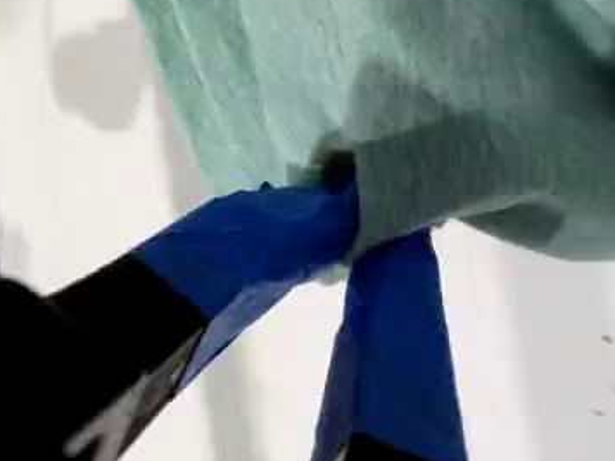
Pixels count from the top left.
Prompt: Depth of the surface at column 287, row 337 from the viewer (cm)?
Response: approx. 26.9 centimetres

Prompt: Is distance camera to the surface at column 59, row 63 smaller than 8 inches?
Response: nope

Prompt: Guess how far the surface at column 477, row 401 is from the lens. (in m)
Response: approx. 0.221 metres

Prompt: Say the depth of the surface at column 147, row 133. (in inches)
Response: approx. 11.7 inches

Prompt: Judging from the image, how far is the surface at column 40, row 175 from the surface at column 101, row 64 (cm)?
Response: approx. 7.4 centimetres

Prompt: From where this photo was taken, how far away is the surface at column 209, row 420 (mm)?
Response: approx. 314 millimetres

